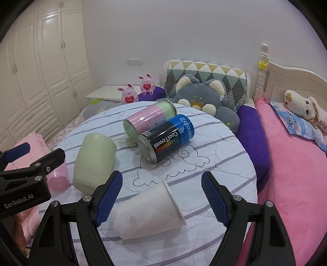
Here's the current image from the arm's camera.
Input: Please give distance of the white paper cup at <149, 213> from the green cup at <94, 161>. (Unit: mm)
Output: Around 129 mm.
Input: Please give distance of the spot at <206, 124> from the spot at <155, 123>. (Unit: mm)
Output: Around 150 mm.
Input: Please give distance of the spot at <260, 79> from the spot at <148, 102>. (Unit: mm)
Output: Around 965 mm.
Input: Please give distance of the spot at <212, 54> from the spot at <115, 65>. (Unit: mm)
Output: Around 1183 mm.
